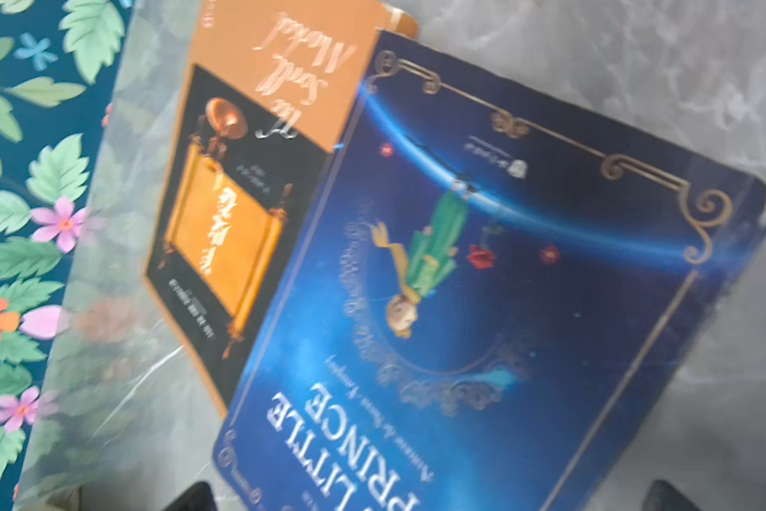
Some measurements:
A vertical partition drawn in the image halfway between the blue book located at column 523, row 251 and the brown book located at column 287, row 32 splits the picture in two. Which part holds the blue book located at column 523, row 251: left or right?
right
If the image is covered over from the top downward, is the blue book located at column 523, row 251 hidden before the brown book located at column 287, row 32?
no
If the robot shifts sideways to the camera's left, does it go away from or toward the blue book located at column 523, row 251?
away from
